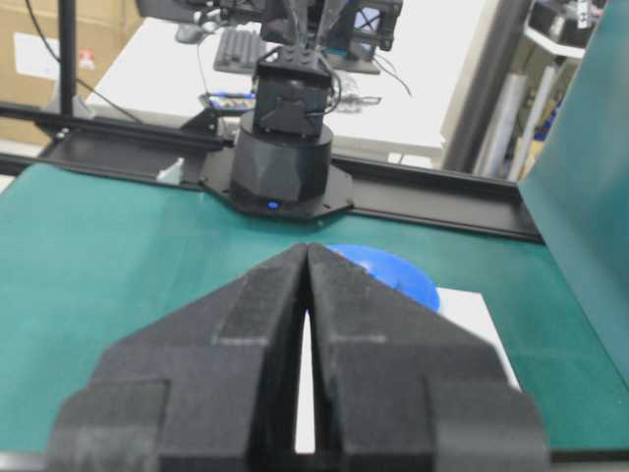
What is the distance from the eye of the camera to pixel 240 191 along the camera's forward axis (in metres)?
0.73

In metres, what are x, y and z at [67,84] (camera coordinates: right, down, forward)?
(-0.320, -0.212, 0.840)

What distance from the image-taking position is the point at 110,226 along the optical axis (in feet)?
2.22

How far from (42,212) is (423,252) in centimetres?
41.8

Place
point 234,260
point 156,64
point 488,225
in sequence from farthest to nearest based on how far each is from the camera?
1. point 156,64
2. point 488,225
3. point 234,260

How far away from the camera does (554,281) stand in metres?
0.71

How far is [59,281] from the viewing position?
22.98 inches

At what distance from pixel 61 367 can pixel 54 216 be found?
23.8cm

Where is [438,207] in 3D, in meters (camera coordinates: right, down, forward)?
(0.164, -0.048, 0.819)

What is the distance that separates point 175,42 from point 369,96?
0.44 m

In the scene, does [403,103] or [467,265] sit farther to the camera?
[403,103]

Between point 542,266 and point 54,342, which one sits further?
point 542,266

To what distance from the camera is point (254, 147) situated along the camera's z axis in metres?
0.69

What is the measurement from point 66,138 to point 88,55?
1.45 metres

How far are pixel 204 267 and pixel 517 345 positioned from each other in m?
0.31

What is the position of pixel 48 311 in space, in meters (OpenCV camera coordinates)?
(-0.224, 0.056, 0.546)

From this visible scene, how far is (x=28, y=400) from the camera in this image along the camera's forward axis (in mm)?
458

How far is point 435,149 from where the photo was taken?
3.432ft

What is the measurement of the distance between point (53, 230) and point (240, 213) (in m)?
0.20

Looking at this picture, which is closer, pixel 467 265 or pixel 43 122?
pixel 467 265

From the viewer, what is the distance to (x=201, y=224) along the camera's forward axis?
703 millimetres

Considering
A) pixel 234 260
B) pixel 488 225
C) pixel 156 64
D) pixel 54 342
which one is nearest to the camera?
pixel 54 342

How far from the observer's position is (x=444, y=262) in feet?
2.34
